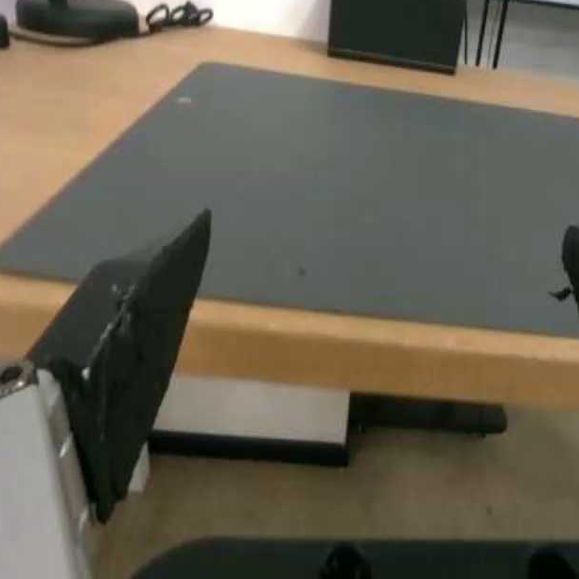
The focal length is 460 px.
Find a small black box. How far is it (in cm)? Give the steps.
Position in the image: (389, 19)
Endpoints: (330, 10), (461, 30)
Apparent span = sqrt((461 - 330)^2 + (30 - 10)^2) = 133 px
True span: about 20.1 cm
Depth = focal length * true span / apparent span = 460 * 20.1 / 133 = 69.5 cm
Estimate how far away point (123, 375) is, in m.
0.089
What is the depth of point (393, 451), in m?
1.191
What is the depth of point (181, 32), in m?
0.707
